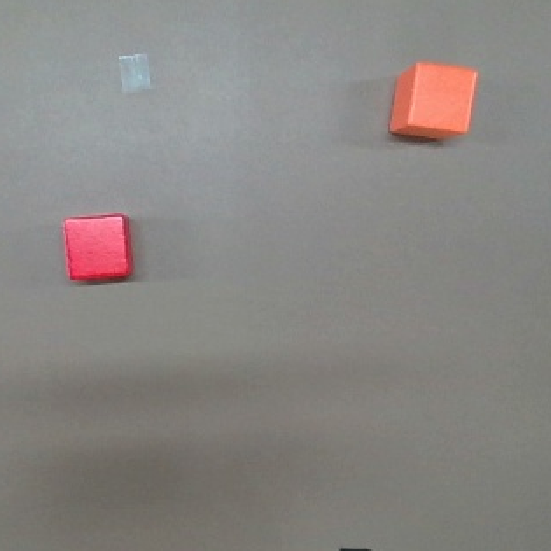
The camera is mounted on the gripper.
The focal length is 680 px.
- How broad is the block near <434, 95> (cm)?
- approximately 6.2 cm
